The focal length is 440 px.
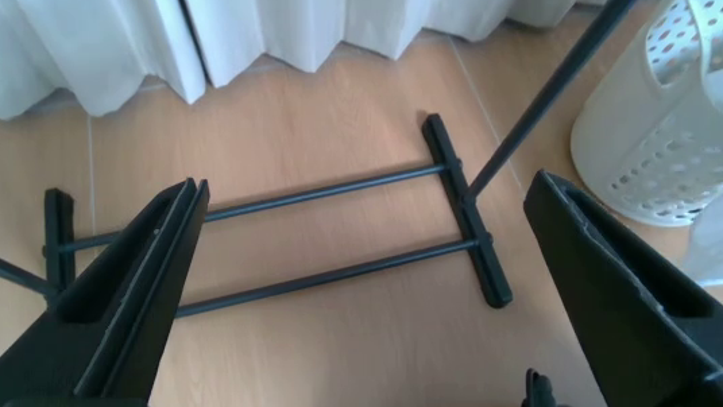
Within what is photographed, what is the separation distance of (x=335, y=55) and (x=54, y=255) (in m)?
0.69

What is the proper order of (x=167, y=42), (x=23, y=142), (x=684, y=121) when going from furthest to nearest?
(x=23, y=142)
(x=167, y=42)
(x=684, y=121)

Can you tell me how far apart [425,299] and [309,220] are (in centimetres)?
25.7

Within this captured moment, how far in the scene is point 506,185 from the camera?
91.0 cm

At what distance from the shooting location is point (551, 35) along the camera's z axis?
109.9 cm

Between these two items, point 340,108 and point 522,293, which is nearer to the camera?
point 522,293

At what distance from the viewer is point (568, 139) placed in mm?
971

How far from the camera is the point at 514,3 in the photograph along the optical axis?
101.8 centimetres

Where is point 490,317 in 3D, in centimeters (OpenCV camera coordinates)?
(22.7, 20.2, 79.6)

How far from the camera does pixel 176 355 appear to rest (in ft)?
2.33

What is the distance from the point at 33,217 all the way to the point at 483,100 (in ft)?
3.07

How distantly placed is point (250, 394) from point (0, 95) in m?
0.70

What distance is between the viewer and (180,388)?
0.69 m

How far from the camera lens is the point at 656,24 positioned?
683mm

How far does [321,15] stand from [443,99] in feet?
1.04

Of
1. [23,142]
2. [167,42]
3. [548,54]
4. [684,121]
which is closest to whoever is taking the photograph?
[684,121]

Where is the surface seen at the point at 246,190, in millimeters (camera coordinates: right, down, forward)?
(-223, -25, 844)

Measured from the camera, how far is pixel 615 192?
856 mm

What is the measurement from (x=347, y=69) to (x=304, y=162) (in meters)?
0.26

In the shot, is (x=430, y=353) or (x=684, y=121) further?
(x=430, y=353)

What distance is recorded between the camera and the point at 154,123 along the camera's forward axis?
0.88 m

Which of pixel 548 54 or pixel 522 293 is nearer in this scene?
pixel 522 293

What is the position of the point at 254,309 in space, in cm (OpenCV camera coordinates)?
(-18.6, 18.3, 75.6)
